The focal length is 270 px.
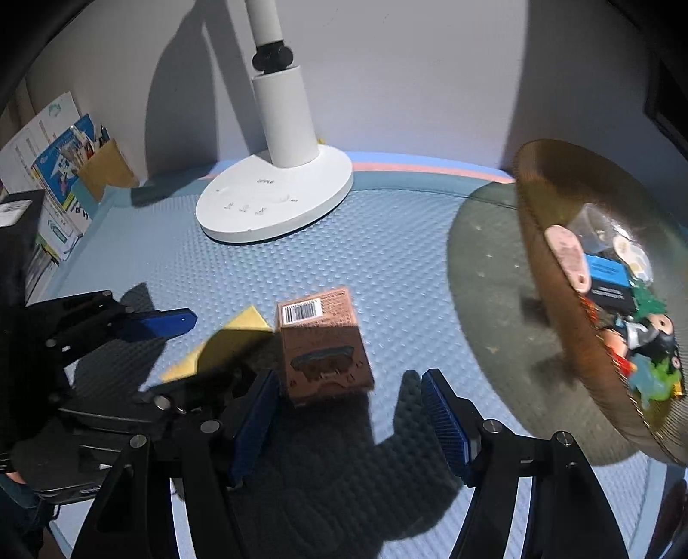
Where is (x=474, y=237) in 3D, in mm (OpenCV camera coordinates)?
(95, -49, 178)

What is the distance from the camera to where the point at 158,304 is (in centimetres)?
18.0

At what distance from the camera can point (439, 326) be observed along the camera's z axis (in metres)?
0.148

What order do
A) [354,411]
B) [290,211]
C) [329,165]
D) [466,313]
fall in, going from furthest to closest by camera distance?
[329,165]
[290,211]
[466,313]
[354,411]

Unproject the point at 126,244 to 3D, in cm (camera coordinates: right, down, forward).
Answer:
(-26.7, -7.1, 23.5)

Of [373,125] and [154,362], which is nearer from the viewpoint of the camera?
[154,362]

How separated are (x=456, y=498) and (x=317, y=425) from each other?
0.268 ft

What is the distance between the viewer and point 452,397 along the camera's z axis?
8.6 cm

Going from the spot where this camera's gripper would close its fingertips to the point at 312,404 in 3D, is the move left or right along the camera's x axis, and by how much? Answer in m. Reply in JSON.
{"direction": "left", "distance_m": 0.019}

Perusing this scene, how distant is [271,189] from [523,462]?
0.806ft

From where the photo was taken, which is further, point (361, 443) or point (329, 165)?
point (329, 165)

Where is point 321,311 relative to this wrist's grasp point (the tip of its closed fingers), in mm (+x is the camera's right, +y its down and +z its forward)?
(-14, -33, 9)

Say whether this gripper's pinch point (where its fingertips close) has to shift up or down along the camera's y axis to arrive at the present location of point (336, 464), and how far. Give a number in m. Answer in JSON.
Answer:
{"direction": "down", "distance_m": 0.043}

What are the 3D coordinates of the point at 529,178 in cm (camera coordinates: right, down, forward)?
(13.5, -9.2, 14.6)

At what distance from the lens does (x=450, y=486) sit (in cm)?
10.1

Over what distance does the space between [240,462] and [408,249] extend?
161mm

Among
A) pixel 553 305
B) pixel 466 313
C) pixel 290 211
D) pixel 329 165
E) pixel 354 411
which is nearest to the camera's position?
pixel 553 305

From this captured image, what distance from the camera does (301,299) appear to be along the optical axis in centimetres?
14.4

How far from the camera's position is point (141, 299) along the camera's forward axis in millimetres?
185

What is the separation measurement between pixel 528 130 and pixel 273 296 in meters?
0.308

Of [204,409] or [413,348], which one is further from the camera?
[413,348]

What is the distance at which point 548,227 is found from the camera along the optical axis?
0.528 ft

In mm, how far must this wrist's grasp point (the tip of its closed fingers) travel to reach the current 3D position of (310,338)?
27

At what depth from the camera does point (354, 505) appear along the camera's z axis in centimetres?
10.1

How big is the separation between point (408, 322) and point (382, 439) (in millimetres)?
68

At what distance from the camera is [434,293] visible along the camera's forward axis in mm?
159

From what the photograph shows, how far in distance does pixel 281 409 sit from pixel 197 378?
1.91 inches
